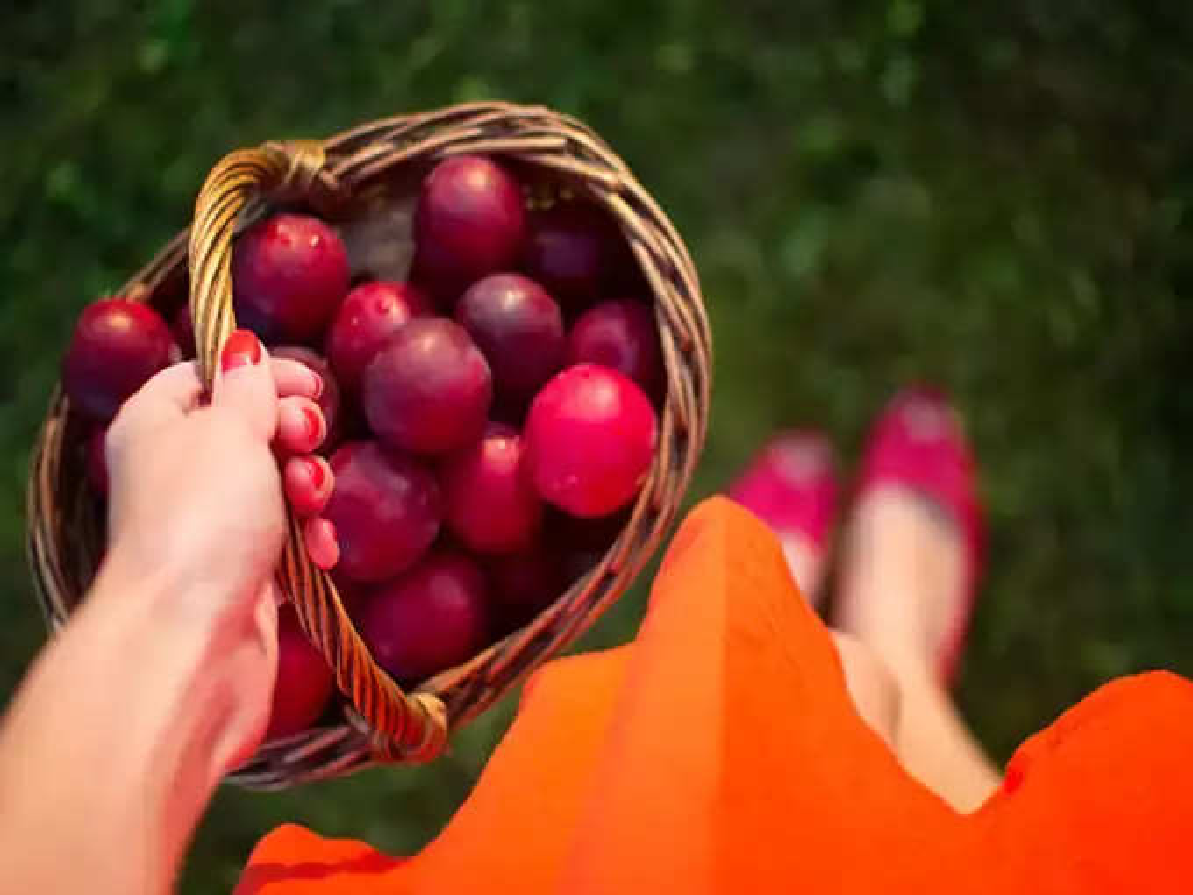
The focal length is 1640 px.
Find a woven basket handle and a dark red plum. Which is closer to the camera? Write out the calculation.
Woven basket handle: at (295, 567), depth ≈ 57.4 cm
Dark red plum: at (467, 223), depth ≈ 69.3 cm
Comparison: 57.4 < 69.3
Closer: woven basket handle
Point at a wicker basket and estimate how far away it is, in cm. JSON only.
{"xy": [355, 197], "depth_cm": 72.8}
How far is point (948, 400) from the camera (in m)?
0.91
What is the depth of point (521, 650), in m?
0.69
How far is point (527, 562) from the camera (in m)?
0.72
